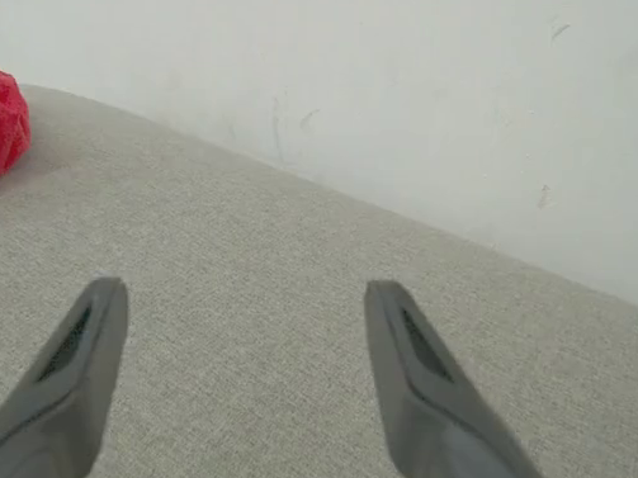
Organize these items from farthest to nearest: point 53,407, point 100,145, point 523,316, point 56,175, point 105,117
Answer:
point 105,117 → point 100,145 → point 56,175 → point 523,316 → point 53,407

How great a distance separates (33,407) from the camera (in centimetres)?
7.8

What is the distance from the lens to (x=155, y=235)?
35.7 cm

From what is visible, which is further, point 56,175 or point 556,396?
point 56,175

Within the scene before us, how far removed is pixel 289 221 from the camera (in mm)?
404

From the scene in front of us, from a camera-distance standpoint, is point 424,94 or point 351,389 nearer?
point 351,389

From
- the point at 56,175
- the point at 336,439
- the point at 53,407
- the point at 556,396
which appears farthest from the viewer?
the point at 56,175

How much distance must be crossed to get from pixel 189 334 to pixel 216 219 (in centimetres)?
11.4

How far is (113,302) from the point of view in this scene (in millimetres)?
99

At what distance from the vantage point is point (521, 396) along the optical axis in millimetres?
295

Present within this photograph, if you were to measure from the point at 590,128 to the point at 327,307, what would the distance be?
0.277 m

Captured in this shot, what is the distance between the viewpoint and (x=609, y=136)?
0.481m

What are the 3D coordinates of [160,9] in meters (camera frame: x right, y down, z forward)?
(-0.171, -0.246, 0.651)

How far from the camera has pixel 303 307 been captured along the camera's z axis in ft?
1.053

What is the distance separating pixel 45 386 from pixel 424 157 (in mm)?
507

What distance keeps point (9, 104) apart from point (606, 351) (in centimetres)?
37.9

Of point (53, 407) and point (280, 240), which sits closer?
point (53, 407)

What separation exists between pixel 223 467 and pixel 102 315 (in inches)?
6.09

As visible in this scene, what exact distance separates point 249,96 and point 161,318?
0.389 m

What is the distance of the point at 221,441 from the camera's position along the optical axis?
24.2 centimetres

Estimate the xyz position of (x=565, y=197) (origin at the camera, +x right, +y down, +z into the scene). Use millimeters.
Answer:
(190, -33, 516)

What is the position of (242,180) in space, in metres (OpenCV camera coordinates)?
(-0.057, -0.042, 0.454)

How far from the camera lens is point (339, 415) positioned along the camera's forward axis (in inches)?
10.37
